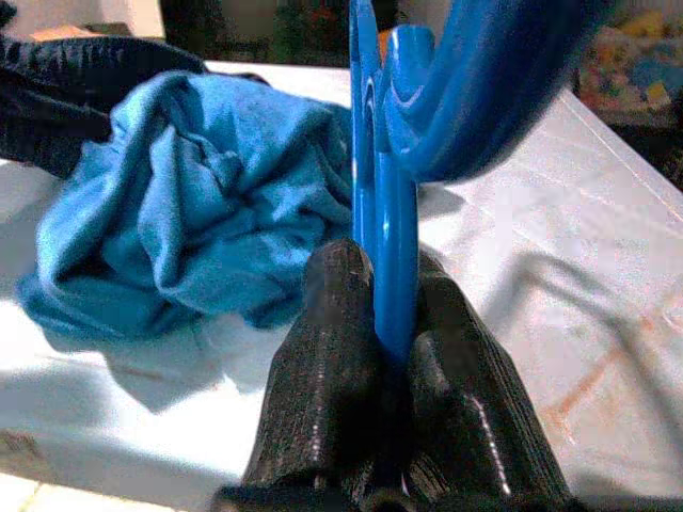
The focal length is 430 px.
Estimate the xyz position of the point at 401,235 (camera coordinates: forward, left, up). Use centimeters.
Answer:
(6.3, -0.9, 0.2)

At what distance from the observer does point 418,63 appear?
68mm

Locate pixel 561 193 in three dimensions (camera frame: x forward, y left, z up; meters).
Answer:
(0.340, -0.175, 0.046)

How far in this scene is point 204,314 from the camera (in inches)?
7.62

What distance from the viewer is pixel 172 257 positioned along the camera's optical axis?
0.171 m

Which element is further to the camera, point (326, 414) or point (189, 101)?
point (189, 101)

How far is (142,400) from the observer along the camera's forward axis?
0.519 ft

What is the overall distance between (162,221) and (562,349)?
181mm

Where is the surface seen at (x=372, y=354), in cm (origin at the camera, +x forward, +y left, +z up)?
(6.1, -0.5, -1.5)

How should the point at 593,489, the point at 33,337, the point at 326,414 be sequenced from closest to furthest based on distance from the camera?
the point at 326,414 → the point at 593,489 → the point at 33,337

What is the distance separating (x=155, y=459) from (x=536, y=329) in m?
0.168

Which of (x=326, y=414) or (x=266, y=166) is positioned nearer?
(x=326, y=414)

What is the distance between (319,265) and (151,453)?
0.364ft

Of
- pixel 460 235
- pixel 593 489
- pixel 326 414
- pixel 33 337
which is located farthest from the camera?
pixel 460 235

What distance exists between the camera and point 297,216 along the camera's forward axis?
0.205 meters

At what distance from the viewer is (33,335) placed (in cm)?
18.1

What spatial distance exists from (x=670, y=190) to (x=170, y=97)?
397mm

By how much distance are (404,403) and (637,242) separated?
283mm

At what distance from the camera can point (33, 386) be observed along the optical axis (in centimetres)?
16.1

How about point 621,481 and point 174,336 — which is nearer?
point 621,481

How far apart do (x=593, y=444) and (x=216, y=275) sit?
0.154m

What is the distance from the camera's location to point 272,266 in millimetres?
184

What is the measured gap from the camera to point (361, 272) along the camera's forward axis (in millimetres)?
74
